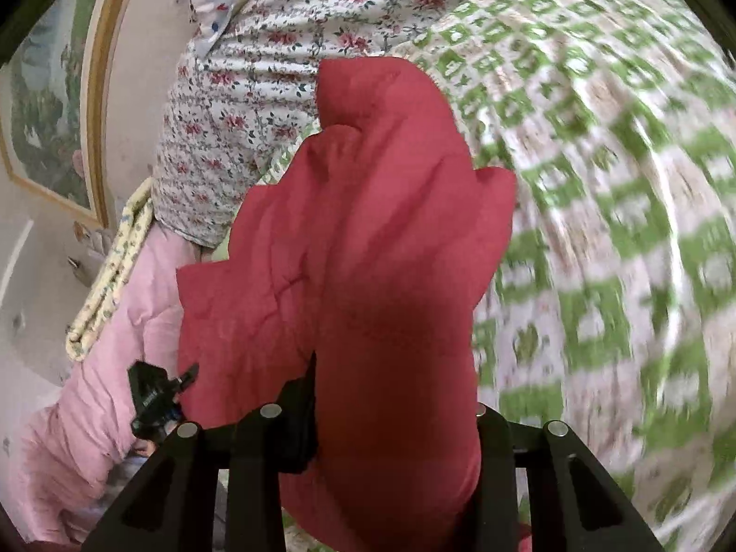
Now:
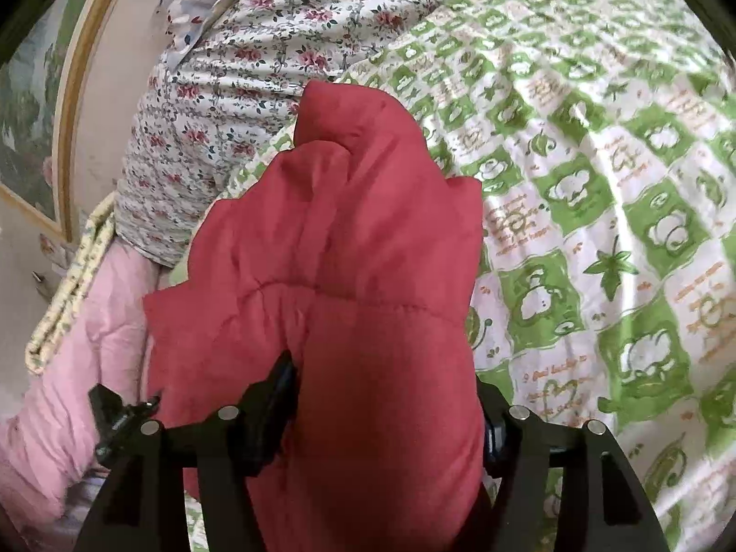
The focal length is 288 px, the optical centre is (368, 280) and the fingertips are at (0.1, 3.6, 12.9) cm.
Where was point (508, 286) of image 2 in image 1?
[566, 306]
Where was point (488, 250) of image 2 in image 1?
[549, 266]
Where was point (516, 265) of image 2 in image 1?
[575, 286]
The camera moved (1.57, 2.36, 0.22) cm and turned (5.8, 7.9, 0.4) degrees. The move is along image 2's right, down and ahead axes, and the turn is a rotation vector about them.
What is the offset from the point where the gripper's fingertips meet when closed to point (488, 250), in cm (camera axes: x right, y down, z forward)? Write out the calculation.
Same point in image 1: (549, 266)
Lens distortion: significant, but it mostly cancels in the depth
With the camera's turn undone = (549, 266) rotated by (-5.8, -7.9, -0.4) degrees = (498, 294)
Parallax in y = 294 - 250 = 44 px
Pixels from centre = 294 - 280 = 14 px
Depth = (focal length * move down - pixels from centre * move ahead) / parallax = (288 * 2.36 - 14 * 0.22) / 44 = (679.68 - 3.08) / 44 = 676.6 / 44 = 15.4 cm
Right of the camera ≈ 6.9 cm
Down from the camera ≈ -1.8 cm
Offset = (right, down, depth) - fingertips = (6.9, -1.8, 15.4) - (0.1, 3.6, 12.9) = (6.8, -5.4, 2.5) cm
If I closed now, would that point be between the fingertips? no
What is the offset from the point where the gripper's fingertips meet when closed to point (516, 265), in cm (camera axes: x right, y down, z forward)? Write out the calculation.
Same point in image 1: (575, 286)
Lens distortion: significant, but it mostly cancels in the depth
With the camera's turn undone = (575, 286) rotated by (-5.8, -7.9, -0.4) degrees = (521, 312)
Parallax in y = 312 - 265 = 47 px
Pixels from centre = 312 - 280 = 32 px
Depth = (focal length * move down - pixels from centre * move ahead) / parallax = (288 * 2.36 - 32 * 0.22) / 47 = (679.68 - 7.04) / 47 = 672.64 / 47 = 14.3 cm
Right of the camera ≈ 8.1 cm
Down from the camera ≈ -0.8 cm
Offset = (right, down, depth) - fingertips = (8.1, -0.8, 14.3) - (0.1, 3.6, 12.9) = (8.0, -4.4, 1.4) cm
If I closed now, would that point be between the fingertips? no
